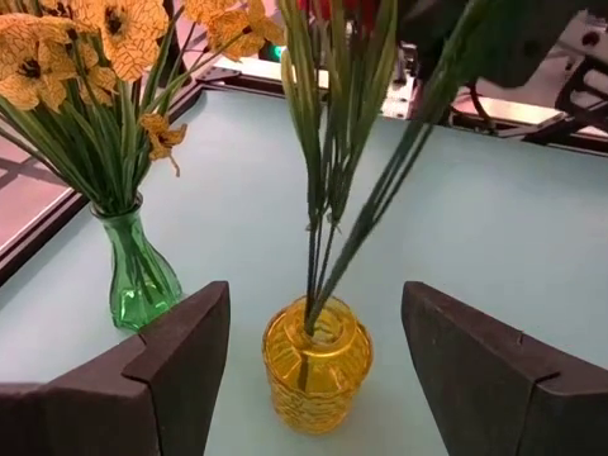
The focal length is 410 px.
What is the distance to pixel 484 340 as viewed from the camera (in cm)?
7.3

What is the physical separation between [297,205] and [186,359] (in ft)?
1.370

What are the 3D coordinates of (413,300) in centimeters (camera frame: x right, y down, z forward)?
(2.6, 1.7, 10.0)

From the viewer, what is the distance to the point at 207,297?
92 millimetres

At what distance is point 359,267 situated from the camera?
0.420 meters

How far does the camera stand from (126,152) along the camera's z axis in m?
0.232

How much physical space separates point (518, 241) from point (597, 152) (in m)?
0.260

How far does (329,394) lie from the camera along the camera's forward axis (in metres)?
0.245

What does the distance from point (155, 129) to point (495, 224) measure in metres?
0.414

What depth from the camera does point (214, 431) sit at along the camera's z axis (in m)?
0.295

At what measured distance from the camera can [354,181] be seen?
52.5 cm

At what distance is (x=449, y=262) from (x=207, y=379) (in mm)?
389

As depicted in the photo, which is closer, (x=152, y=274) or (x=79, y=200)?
(x=152, y=274)

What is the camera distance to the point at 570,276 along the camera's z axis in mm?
426

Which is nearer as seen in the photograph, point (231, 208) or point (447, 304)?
point (447, 304)

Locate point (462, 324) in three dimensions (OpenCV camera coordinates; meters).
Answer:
(0.031, 0.019, 0.080)
